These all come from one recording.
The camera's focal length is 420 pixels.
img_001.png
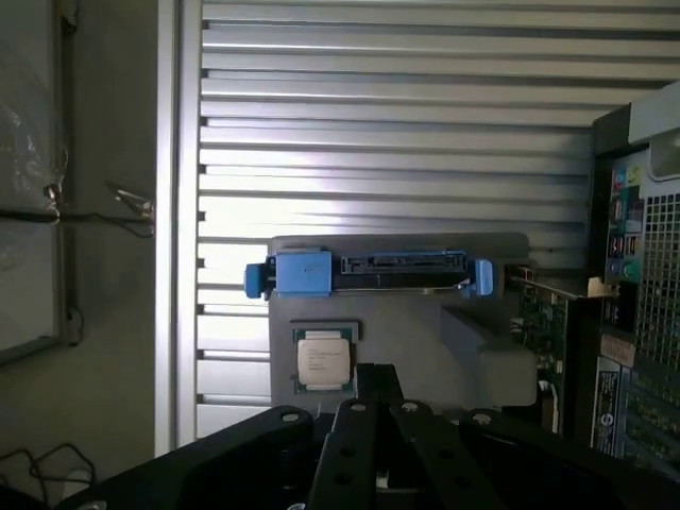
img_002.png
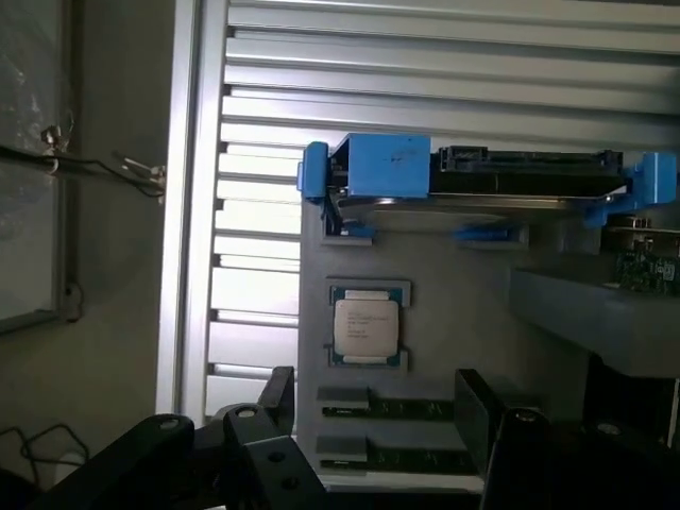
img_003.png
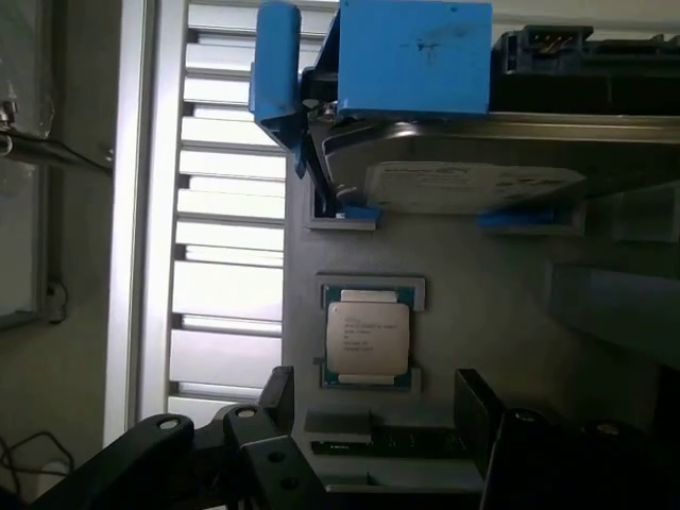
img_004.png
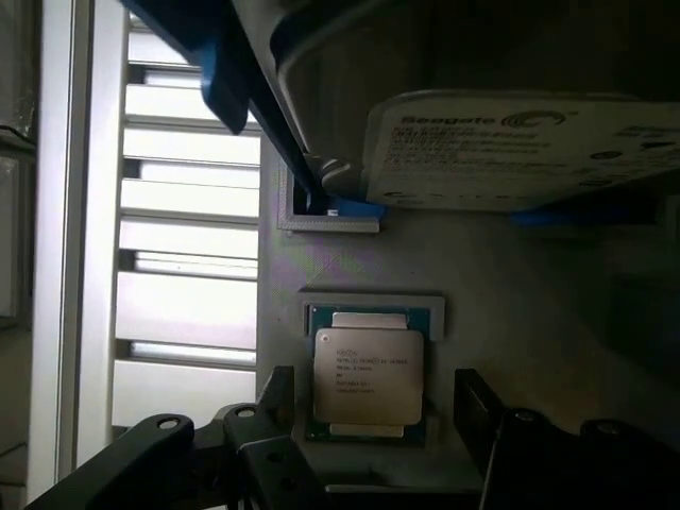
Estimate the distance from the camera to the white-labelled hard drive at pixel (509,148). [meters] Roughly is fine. Around 0.07 m
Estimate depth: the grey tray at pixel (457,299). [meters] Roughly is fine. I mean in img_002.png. Around 0.29 m
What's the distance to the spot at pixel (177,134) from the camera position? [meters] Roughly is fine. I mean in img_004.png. Around 0.18 m
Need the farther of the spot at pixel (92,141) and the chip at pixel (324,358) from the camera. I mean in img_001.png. The spot at pixel (92,141)
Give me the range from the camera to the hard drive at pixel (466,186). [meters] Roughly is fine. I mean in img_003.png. Around 0.14 m
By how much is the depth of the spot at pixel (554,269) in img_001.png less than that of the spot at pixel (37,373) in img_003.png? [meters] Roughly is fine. 0.75 m
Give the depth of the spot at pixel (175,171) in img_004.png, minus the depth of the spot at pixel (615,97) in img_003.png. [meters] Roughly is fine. 0.11 m
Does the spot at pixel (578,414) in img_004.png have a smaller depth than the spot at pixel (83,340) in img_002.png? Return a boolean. True
